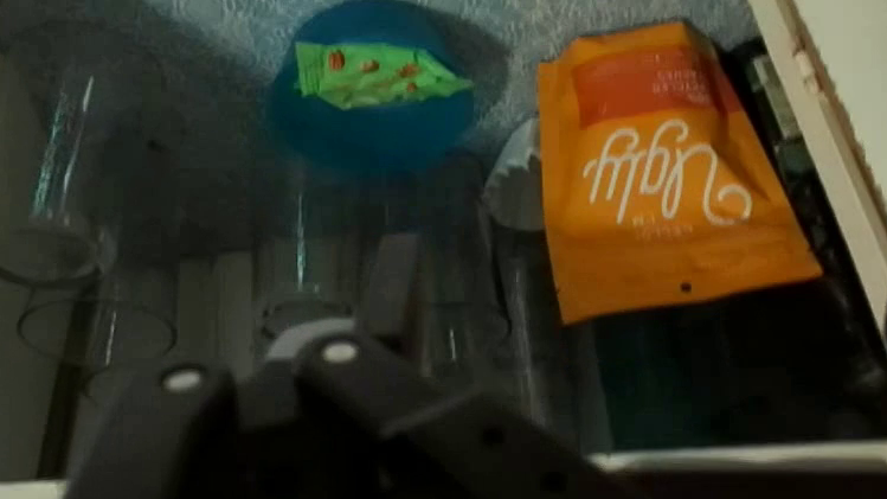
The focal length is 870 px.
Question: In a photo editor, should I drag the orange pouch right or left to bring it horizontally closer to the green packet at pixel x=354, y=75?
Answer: left

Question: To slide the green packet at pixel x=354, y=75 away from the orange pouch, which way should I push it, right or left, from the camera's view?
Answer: left

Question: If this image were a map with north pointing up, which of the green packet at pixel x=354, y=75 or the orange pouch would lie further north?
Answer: the green packet

